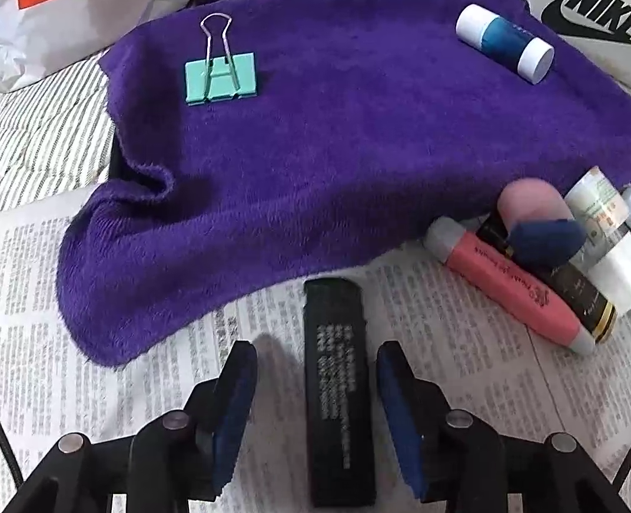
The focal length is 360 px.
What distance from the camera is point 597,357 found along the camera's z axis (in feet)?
0.390

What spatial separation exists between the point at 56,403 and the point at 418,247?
16.6 cm

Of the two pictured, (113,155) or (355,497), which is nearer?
(355,497)

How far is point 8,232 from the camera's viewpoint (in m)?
0.150

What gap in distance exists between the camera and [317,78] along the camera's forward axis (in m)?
0.202

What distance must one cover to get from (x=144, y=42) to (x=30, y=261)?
155mm

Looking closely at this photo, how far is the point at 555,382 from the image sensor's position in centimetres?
11.5

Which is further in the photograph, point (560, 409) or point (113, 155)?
point (113, 155)

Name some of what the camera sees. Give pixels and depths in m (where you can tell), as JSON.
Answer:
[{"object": "purple towel", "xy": [351, 144], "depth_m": 0.171}, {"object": "blue-and-white bottle", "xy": [505, 40], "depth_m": 0.204}, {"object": "black rectangular bar", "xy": [338, 393], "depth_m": 0.111}, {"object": "Nike bag", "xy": [587, 9]}, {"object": "teal binder clip", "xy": [221, 78], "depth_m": 0.188}]

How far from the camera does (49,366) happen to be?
0.386ft

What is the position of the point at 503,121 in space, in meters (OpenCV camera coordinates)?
(0.114, -0.083, 0.188)

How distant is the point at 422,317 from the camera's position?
13.2cm

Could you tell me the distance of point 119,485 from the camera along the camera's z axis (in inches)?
2.41

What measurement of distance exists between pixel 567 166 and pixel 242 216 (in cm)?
14.5

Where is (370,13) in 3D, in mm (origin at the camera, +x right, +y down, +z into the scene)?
(43, -192, 237)

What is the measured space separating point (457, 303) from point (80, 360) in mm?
155

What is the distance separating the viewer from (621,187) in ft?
0.560
